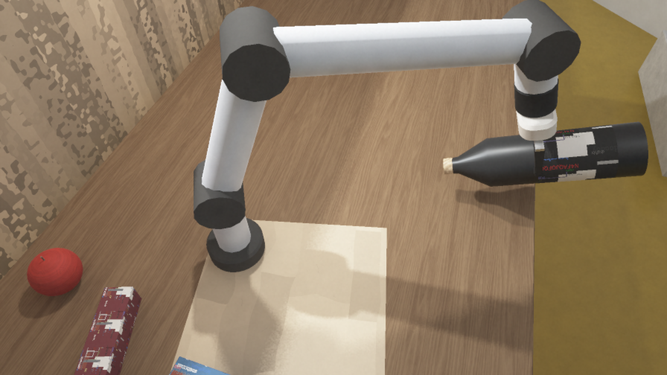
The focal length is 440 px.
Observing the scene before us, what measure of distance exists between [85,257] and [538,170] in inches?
31.47

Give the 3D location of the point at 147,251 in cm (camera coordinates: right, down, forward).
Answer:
(-33.8, 11.5, 80.5)

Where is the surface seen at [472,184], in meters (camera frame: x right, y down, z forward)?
(0.278, -0.005, 0.891)

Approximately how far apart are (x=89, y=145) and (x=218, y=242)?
470mm

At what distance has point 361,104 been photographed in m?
1.061

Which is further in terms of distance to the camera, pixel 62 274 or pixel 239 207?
pixel 62 274

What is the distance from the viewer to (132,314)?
710 millimetres

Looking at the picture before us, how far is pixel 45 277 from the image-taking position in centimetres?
70.1

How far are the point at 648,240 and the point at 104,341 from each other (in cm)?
196.4

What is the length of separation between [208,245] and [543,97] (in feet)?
1.907

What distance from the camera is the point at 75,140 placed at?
955 millimetres

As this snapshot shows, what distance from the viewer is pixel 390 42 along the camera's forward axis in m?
0.524

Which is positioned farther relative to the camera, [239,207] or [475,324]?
[475,324]

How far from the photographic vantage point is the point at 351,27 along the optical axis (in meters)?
0.522

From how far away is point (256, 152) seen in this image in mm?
964

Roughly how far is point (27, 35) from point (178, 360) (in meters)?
0.644

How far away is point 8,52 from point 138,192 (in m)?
0.324

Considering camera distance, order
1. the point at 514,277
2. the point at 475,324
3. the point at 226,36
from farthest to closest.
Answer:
1. the point at 514,277
2. the point at 475,324
3. the point at 226,36

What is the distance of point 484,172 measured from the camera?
0.774 m

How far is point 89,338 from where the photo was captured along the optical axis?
0.657 metres

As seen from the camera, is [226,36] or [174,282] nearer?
[226,36]

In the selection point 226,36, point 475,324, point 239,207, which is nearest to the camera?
point 226,36

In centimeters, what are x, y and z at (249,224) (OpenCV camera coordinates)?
(-15.1, 6.6, 79.6)
